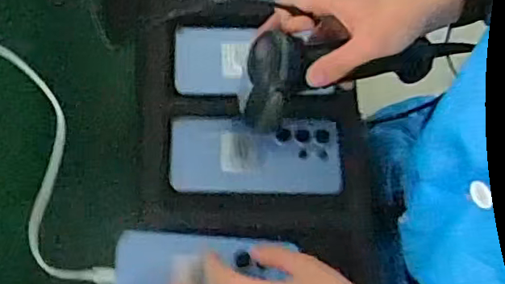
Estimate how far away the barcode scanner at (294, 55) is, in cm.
49.0
